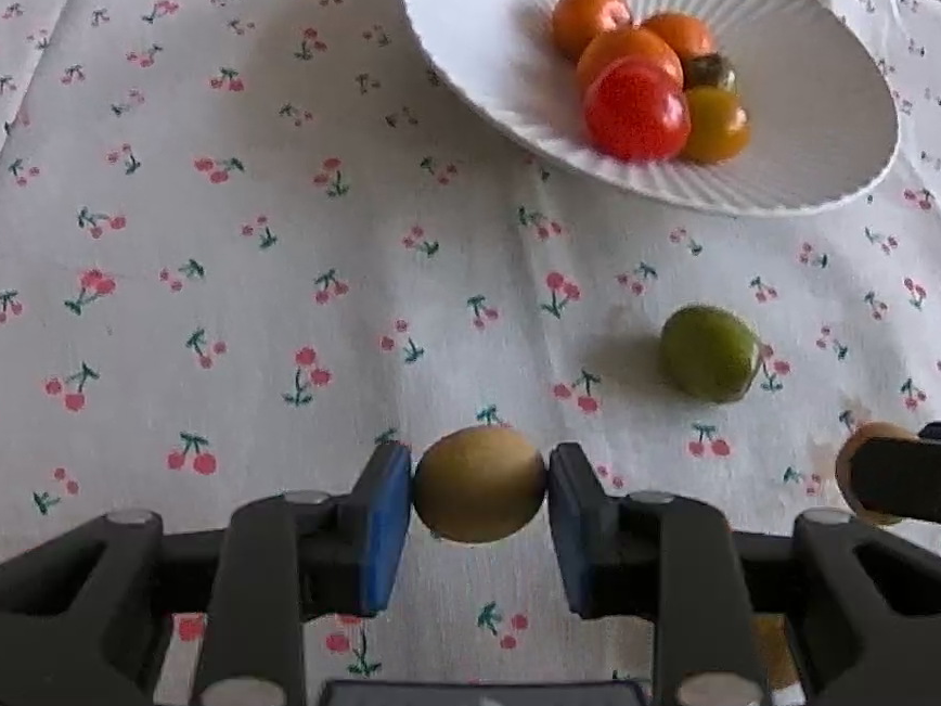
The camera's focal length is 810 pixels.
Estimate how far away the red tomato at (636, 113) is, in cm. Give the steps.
Real size ≈ 3.5 cm
Opposite edges: (627, 58), (644, 160)
Apparent size = sqrt((644 - 627)^2 + (160 - 58)^2) = 103 px
Distance = focal length * real size / apparent size = 810 * 3.5 / 103 = 27.5 cm
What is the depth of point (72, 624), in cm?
6.6
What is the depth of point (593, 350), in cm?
25.2
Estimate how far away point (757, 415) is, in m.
0.25
